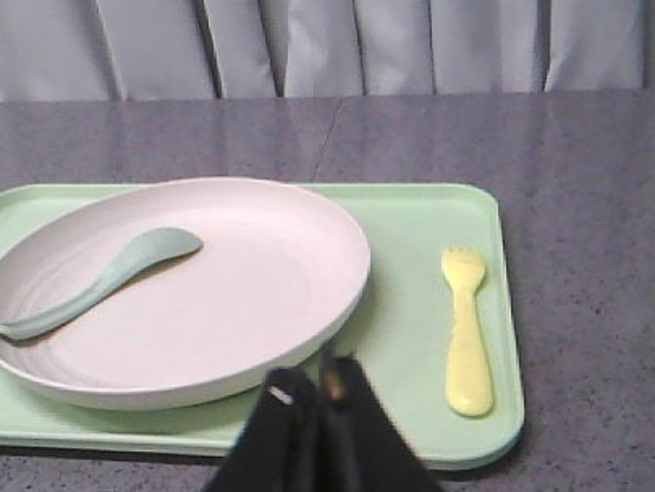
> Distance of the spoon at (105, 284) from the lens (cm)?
48.0
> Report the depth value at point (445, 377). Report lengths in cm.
40.7
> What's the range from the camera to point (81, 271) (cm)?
50.2
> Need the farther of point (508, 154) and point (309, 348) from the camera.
point (508, 154)
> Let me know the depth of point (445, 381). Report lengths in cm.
40.4
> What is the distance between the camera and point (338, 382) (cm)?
10.6
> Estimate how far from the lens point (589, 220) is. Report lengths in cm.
53.9
